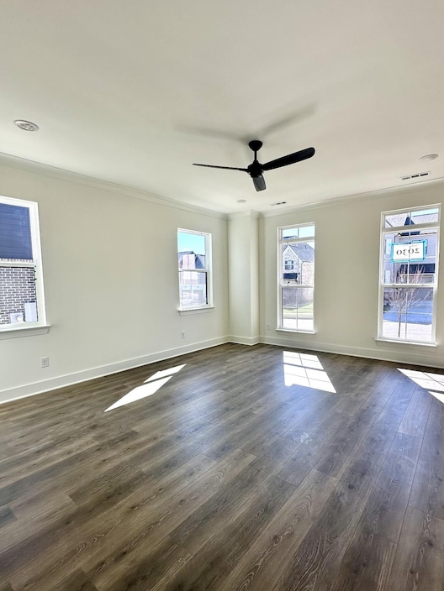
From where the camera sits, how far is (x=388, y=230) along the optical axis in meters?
4.79

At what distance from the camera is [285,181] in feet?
14.0

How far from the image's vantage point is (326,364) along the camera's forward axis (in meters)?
4.64

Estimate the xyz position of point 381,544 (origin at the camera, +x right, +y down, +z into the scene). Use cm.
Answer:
(83, 130, 146)

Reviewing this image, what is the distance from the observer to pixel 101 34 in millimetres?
1805

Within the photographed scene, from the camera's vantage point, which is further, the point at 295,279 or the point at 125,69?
the point at 295,279

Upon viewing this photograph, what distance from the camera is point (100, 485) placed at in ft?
6.59

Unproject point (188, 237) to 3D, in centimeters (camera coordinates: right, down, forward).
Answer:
(-62, -110, 574)

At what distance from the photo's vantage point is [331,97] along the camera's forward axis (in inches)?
92.4

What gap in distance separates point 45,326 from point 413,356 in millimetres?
5348

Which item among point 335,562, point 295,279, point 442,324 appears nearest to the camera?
point 335,562

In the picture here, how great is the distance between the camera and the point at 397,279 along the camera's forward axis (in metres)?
4.74

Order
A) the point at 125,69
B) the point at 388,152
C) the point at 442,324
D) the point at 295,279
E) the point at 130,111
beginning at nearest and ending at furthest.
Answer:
the point at 125,69, the point at 130,111, the point at 388,152, the point at 442,324, the point at 295,279

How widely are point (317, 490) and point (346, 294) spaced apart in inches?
154

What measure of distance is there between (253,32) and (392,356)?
4.73m

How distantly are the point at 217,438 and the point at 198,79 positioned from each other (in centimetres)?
281

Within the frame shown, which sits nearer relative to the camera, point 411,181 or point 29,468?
point 29,468

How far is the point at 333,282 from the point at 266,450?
12.3 ft

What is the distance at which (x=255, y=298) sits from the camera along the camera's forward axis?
6.27 m

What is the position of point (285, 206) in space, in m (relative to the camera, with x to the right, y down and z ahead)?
(1.24, -1.70, 5.76)

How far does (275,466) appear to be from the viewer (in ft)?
7.00

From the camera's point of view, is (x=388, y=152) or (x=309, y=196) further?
(x=309, y=196)

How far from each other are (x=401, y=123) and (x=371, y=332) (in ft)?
10.8
